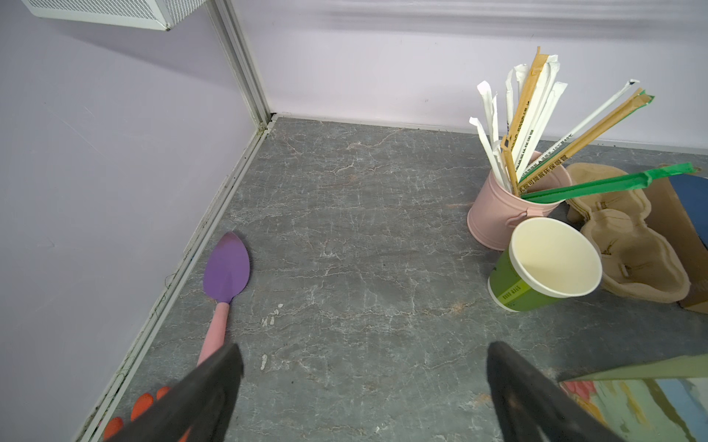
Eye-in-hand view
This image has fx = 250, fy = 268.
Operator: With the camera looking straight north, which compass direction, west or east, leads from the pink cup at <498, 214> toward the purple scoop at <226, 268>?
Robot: west
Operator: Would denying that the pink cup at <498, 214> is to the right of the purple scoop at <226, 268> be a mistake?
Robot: yes
